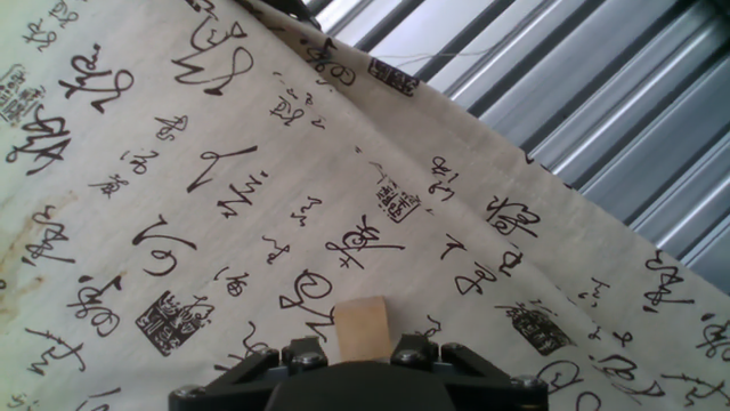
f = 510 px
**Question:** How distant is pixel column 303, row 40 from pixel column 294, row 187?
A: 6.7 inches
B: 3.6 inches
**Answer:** B: 3.6 inches

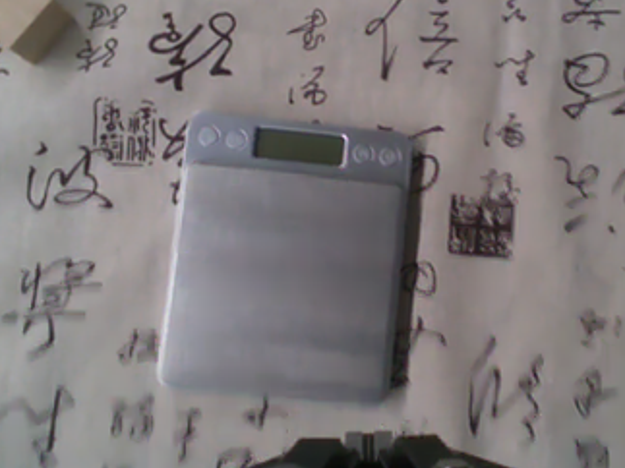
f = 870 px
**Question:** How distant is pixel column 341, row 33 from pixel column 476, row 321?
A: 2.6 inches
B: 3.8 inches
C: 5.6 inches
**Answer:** C: 5.6 inches

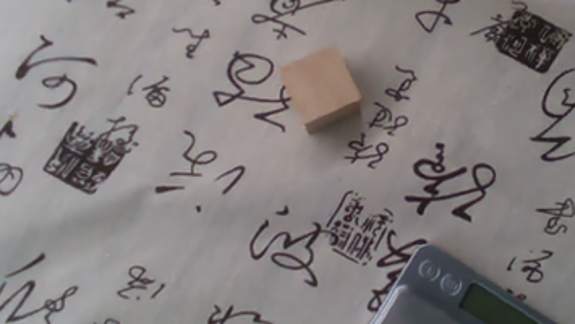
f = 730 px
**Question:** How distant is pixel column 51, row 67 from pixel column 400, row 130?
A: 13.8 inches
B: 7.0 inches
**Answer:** B: 7.0 inches

